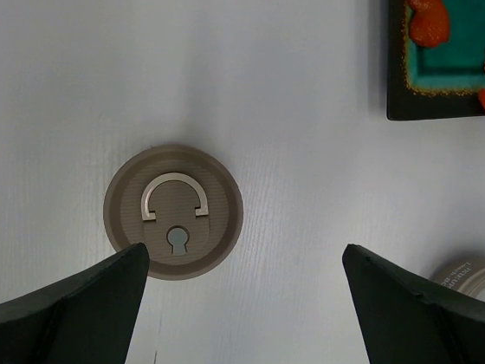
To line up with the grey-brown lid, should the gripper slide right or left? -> left
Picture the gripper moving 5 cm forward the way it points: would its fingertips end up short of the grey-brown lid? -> yes
